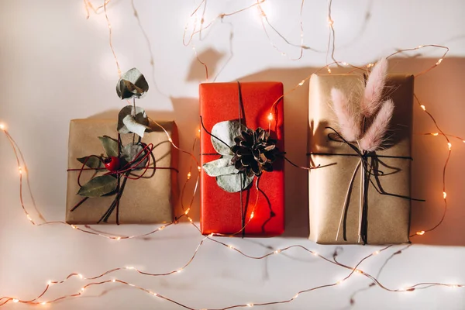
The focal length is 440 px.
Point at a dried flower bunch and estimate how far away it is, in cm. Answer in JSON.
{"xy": [366, 111], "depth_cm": 50.9}
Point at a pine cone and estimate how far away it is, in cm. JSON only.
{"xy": [254, 152], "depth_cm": 48.4}
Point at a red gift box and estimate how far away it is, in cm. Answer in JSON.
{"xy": [270, 183], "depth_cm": 52.8}
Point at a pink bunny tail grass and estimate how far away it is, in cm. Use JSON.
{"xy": [374, 88], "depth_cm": 49.6}
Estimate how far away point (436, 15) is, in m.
0.59
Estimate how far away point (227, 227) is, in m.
0.53
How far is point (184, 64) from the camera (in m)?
0.59
